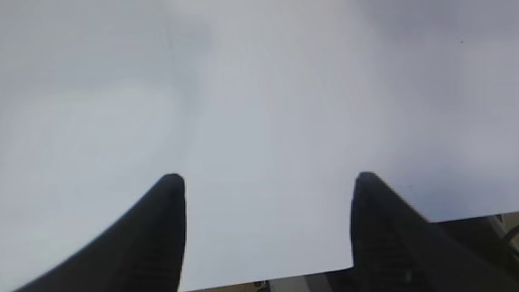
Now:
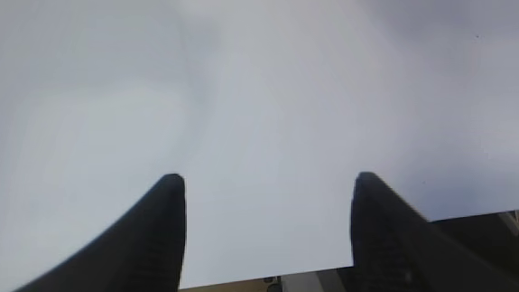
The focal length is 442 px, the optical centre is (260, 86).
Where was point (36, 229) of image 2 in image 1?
[25, 232]
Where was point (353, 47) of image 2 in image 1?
[346, 51]
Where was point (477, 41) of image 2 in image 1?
[467, 46]
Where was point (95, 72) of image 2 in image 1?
[87, 74]
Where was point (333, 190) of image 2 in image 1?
[325, 193]
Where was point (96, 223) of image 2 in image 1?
[86, 226]
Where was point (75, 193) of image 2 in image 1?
[65, 196]
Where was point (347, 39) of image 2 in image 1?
[340, 43]
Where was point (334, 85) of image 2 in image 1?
[327, 89]
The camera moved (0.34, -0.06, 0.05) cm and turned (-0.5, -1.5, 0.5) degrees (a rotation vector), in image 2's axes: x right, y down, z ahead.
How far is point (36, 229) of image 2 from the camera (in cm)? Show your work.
Match in image 1: (25, 232)
Lens distortion: small
Without the rotation = (25, 232) rotated by (0.5, 1.5, -0.5) degrees = (42, 228)
Parallax in x = 42 - 36 = 6 px, too small to triangulate
Depth ≈ 30.8 cm
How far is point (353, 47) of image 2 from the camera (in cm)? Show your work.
Match in image 1: (346, 51)
Lens distortion: small
Without the rotation = (346, 51) rotated by (0.5, 1.5, -0.5) degrees = (358, 46)
Parallax in x = 358 - 353 = 5 px, too small to triangulate
Depth ≈ 31.3 cm
